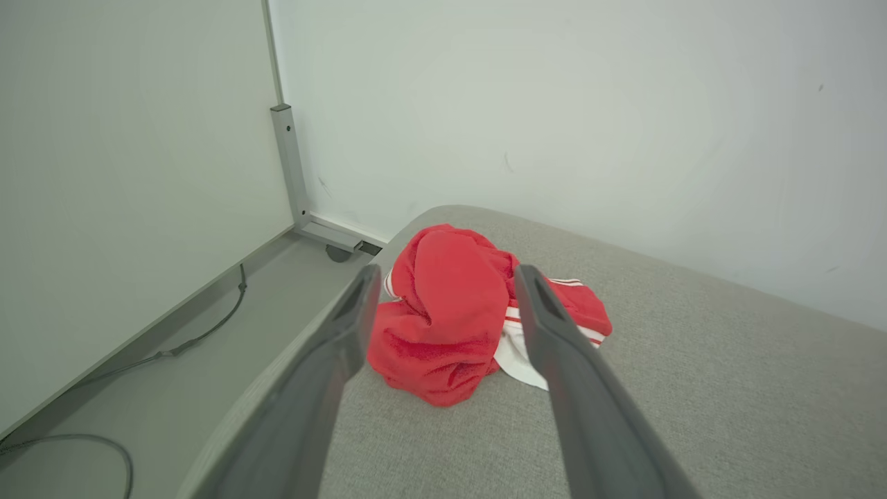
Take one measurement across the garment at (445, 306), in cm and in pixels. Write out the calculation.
Physical size ~ 15.3 cm
Endpoints: (431, 226), (462, 400)
Size in pixels = sqrt((462 - 431)**2 + (400 - 226)**2) = 177 px
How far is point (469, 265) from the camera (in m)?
0.28
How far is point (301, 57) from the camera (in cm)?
68.9
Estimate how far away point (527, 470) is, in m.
0.23
